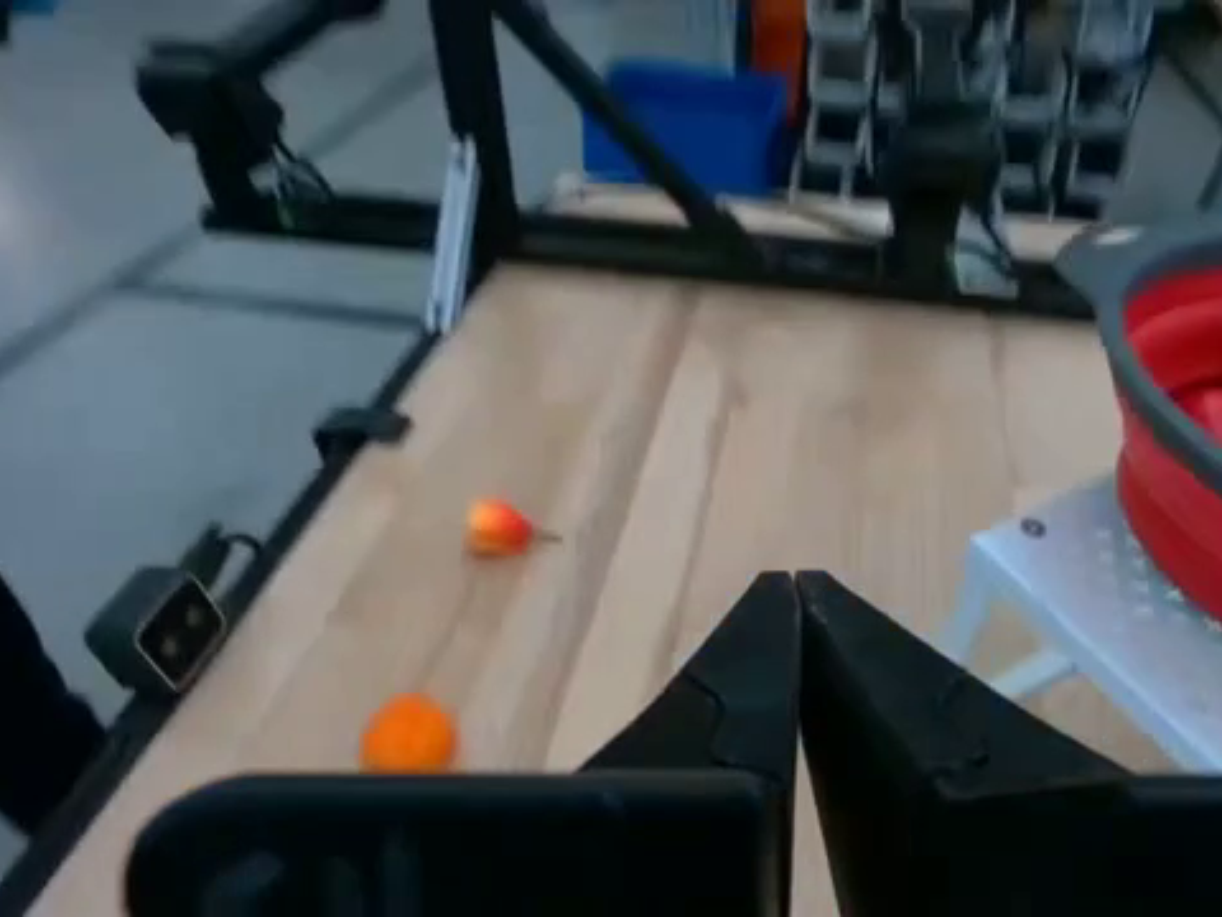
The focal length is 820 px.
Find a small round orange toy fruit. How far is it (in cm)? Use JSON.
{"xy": [408, 742], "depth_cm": 35.7}
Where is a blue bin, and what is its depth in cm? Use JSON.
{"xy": [709, 110], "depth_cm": 232.6}
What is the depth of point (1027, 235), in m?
0.761
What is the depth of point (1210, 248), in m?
0.318
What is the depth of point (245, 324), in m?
2.085
